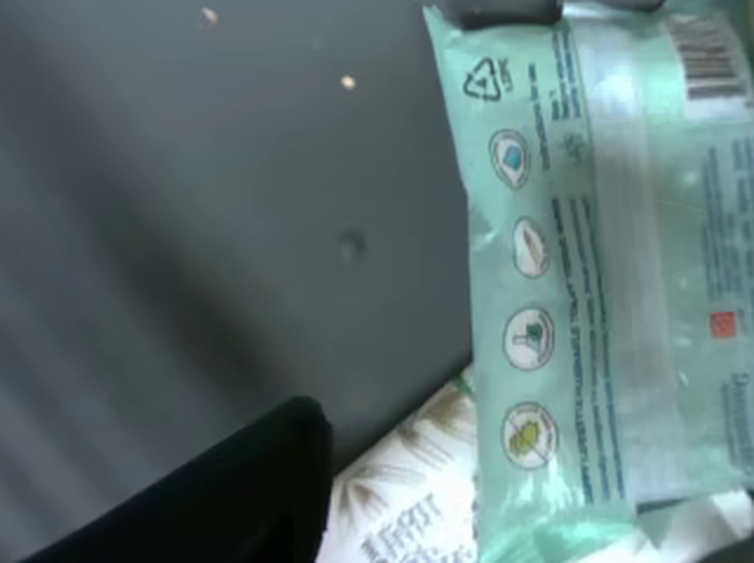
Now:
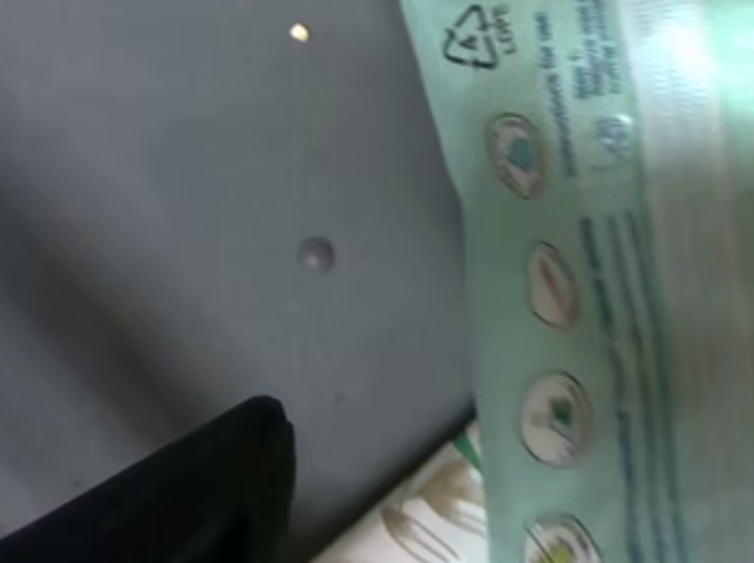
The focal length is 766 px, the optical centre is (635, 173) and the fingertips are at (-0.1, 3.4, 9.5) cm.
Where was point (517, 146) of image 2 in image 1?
[511, 152]
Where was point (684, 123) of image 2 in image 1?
[623, 137]
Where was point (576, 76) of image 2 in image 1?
[552, 105]
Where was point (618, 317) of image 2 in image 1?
[574, 265]
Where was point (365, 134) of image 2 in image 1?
[393, 154]
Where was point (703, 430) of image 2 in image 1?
[632, 340]
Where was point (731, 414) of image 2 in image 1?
[650, 328]
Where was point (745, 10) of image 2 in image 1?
[667, 68]
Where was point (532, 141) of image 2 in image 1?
[521, 149]
